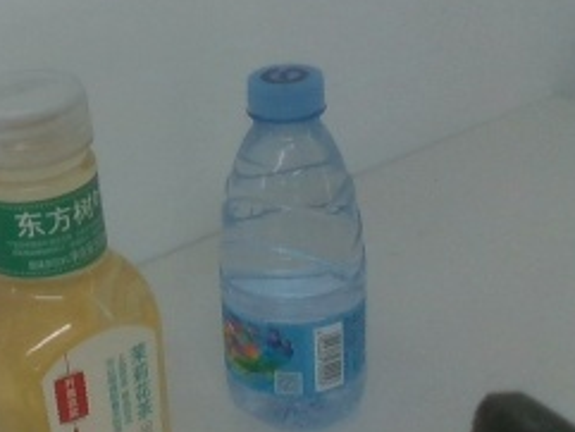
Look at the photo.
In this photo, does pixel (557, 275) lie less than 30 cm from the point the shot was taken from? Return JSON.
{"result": false}
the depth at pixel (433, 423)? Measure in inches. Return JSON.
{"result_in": 19.9}
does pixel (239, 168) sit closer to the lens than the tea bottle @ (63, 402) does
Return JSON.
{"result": false}
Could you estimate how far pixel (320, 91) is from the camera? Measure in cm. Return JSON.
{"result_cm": 44.8}
